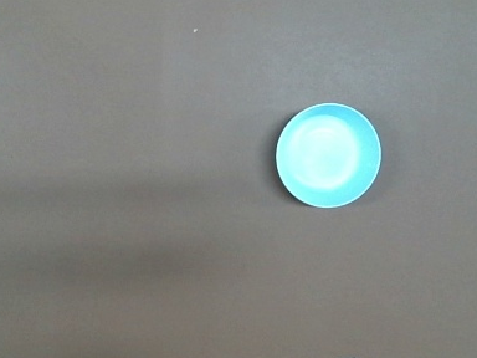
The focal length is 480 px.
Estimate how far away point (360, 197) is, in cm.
60.1
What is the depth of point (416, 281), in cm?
61.5
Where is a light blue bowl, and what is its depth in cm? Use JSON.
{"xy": [328, 154], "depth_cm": 58.7}
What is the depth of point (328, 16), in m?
0.57
